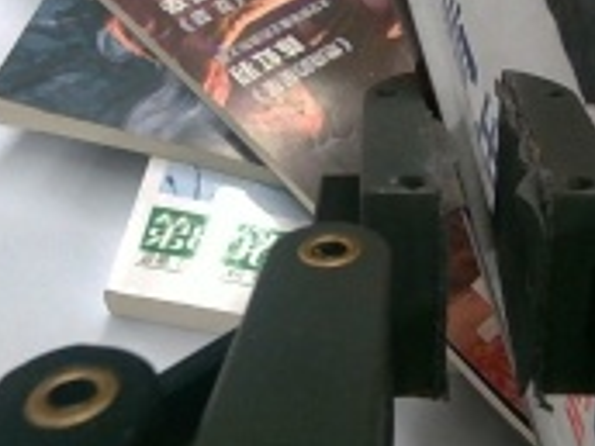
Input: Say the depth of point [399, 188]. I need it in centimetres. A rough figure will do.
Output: ~8 cm.
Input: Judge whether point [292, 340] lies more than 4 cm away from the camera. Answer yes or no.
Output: Yes.
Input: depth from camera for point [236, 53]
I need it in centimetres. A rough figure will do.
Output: ~23 cm.
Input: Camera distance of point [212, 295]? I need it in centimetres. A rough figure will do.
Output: ~21 cm.
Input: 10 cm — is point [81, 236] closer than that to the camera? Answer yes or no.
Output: No.
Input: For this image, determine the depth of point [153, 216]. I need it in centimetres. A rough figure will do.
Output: ~22 cm.
